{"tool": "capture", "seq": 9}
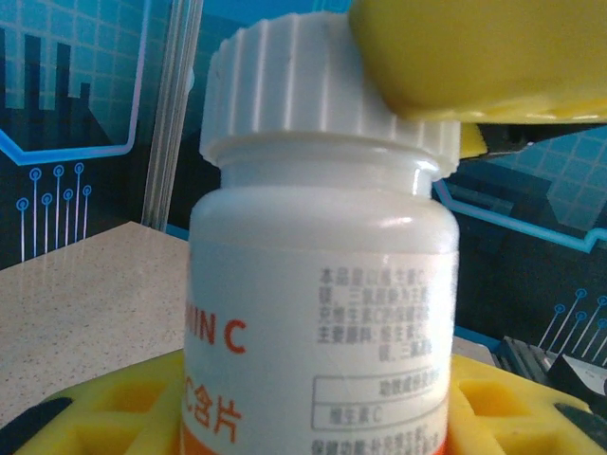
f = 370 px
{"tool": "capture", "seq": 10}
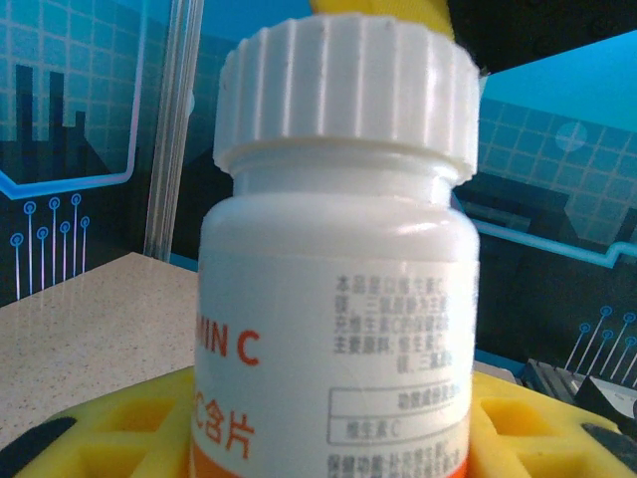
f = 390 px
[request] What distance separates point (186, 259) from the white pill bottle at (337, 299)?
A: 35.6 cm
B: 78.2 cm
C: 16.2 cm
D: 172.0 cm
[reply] B: 78.2 cm
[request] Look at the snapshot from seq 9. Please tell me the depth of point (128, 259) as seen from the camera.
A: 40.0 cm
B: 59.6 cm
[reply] B: 59.6 cm
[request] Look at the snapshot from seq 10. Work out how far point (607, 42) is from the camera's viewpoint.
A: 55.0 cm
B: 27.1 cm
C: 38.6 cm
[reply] A: 55.0 cm
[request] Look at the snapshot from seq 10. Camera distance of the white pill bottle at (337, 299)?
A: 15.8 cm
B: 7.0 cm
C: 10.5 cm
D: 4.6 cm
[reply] D: 4.6 cm
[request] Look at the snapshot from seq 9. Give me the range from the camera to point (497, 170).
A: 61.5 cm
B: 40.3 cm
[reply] A: 61.5 cm
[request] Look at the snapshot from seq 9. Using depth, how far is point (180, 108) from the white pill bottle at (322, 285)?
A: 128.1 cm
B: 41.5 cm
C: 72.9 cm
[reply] C: 72.9 cm
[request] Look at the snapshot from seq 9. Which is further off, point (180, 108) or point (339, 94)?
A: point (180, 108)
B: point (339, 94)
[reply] A: point (180, 108)
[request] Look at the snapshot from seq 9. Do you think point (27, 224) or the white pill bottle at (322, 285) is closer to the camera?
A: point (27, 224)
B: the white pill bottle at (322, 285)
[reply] B: the white pill bottle at (322, 285)
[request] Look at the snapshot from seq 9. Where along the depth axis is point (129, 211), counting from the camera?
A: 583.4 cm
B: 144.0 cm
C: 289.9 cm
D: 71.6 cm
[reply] D: 71.6 cm
